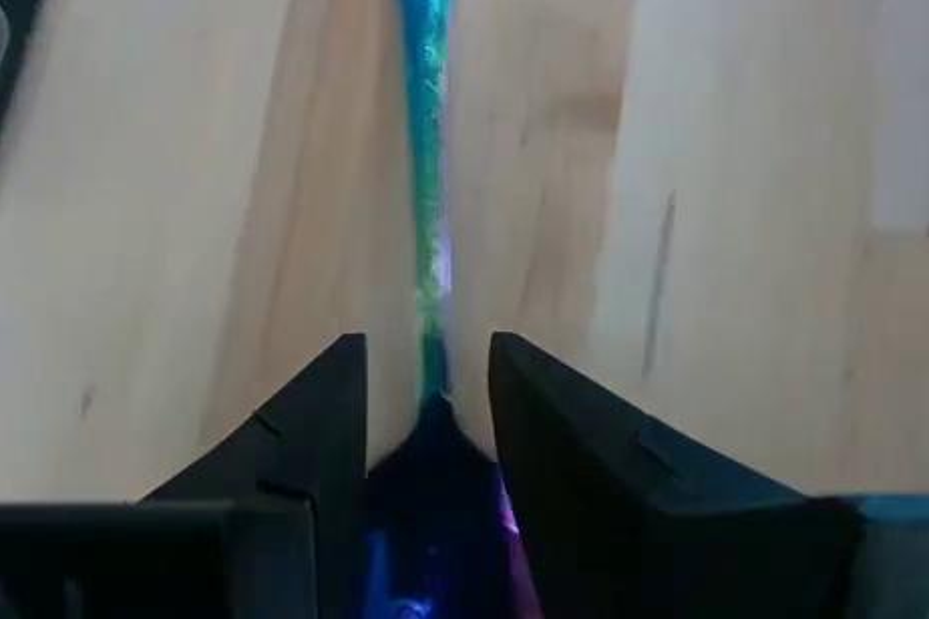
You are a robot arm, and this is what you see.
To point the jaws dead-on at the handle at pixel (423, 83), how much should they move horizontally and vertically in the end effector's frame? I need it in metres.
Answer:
left: 0.002 / up: 0.042
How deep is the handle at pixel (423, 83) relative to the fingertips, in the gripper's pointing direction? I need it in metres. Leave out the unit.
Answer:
0.047
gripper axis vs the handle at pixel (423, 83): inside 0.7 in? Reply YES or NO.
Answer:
NO
